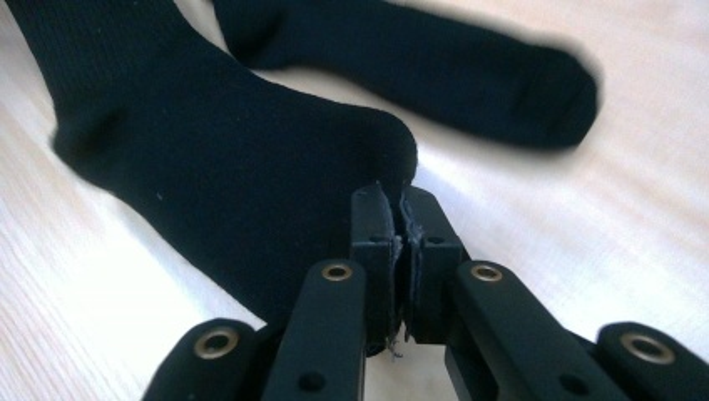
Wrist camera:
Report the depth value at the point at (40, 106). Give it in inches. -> ~7.3 inches
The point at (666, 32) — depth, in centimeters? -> ~17.8 centimeters
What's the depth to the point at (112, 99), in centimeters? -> ~17.2 centimeters
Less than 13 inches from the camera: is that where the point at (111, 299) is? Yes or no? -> Yes
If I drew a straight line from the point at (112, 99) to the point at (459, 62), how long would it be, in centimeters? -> ~16.7 centimeters
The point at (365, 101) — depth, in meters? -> ~0.176 meters
